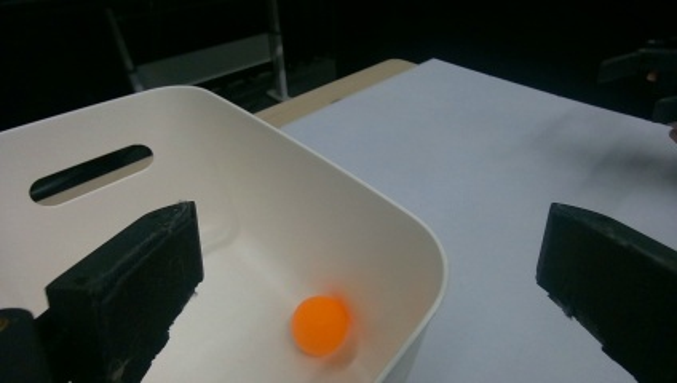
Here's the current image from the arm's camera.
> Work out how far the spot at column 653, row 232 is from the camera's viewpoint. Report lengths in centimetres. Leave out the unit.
35.0
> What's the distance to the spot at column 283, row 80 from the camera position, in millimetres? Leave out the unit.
2057
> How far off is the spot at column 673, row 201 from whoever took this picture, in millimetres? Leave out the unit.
384
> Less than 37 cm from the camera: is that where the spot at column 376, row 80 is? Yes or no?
no
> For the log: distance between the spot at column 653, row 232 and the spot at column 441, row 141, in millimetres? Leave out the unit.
252
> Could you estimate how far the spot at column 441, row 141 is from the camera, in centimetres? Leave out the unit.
49.1
